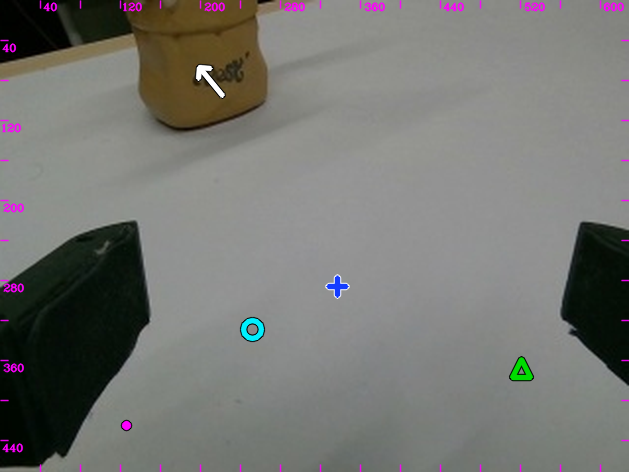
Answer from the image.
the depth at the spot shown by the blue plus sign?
About 18.0 cm.
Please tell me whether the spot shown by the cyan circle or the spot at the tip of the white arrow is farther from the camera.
The spot at the tip of the white arrow sits farther back.
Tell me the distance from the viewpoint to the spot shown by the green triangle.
Looks like 15.0 cm.
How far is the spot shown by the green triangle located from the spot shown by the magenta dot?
That's roughly 13.7 cm.
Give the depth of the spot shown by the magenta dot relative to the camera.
14.1 cm from the camera.
